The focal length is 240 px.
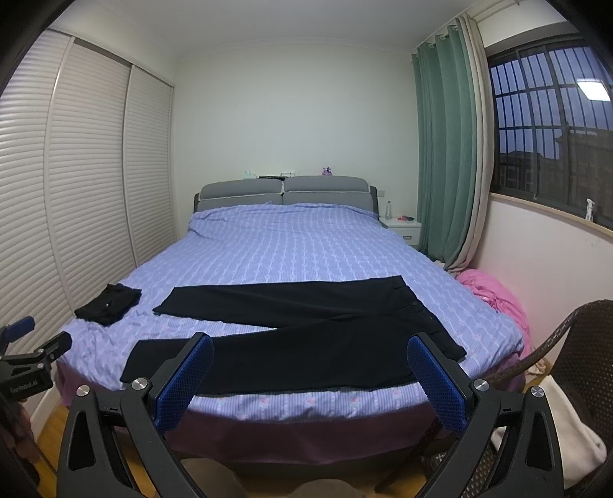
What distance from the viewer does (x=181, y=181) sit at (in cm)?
243.0

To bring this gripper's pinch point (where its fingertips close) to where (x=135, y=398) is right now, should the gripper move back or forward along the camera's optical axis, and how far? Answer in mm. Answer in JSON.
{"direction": "back", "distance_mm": 70}

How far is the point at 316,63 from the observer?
1989 millimetres

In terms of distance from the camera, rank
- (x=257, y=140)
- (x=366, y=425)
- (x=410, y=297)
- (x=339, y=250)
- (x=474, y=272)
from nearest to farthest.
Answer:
(x=366, y=425) < (x=410, y=297) < (x=339, y=250) < (x=474, y=272) < (x=257, y=140)

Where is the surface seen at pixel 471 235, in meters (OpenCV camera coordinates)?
(1.275, -0.219, 1.520)

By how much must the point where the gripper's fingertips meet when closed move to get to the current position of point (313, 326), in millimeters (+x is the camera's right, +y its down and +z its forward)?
(13, 137, 507)

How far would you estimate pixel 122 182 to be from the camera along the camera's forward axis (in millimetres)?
1509

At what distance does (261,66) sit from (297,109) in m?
0.756

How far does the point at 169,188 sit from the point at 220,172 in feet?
2.257

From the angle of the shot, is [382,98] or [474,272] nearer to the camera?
[474,272]

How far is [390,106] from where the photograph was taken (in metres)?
2.153

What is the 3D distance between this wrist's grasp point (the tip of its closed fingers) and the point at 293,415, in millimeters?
428

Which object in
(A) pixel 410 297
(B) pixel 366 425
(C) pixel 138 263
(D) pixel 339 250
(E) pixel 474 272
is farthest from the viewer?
(C) pixel 138 263

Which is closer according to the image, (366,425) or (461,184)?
(366,425)

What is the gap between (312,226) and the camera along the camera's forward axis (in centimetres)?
176.8

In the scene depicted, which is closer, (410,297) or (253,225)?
(410,297)

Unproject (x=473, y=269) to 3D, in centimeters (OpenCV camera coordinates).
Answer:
(141.9, 4.5, 166.9)

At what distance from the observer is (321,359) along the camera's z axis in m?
0.549

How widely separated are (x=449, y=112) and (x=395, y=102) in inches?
31.98

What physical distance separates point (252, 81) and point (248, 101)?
274 mm

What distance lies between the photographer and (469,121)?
130.3cm

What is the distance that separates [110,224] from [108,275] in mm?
414

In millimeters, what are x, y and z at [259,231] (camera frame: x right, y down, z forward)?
(-350, -231, 1655)

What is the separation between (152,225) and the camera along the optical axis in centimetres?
207.8

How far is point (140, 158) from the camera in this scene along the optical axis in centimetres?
170.8

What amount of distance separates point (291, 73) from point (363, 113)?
3.118 feet

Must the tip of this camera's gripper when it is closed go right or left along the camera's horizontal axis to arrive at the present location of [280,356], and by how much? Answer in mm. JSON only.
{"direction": "left", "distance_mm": 71}
